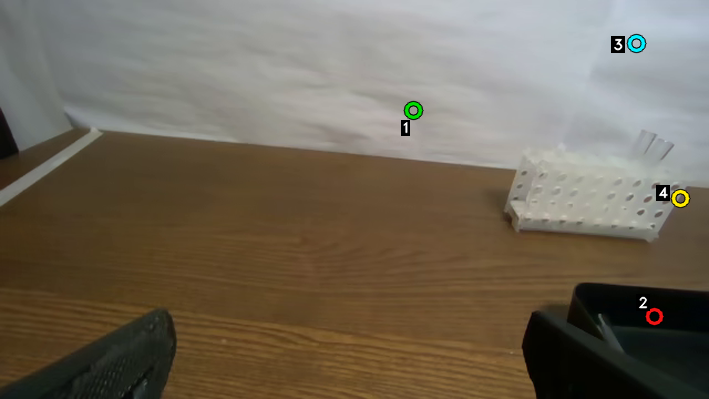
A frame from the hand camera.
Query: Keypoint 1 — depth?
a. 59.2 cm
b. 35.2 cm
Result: a
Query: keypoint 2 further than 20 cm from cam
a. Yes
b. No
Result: a
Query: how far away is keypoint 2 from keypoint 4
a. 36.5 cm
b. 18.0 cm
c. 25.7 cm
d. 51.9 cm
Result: a
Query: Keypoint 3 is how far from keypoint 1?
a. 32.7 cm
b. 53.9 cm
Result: a
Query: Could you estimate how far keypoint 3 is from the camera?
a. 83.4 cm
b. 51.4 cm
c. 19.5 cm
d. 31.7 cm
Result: b
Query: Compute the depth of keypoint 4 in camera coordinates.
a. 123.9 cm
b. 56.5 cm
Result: b
